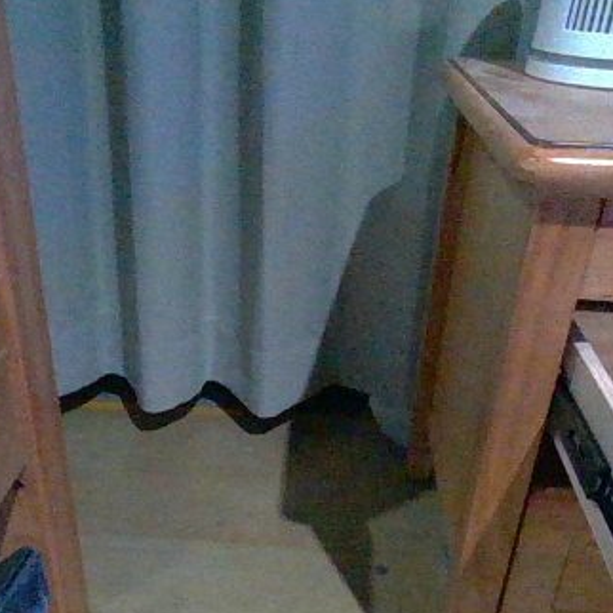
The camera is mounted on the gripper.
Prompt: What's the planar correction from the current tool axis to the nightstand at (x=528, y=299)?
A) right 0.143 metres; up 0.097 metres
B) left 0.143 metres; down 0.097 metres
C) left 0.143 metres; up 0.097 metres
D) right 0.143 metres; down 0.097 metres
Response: D) right 0.143 metres; down 0.097 metres

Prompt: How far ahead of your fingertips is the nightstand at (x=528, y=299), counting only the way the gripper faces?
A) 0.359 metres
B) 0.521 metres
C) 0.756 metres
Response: A) 0.359 metres

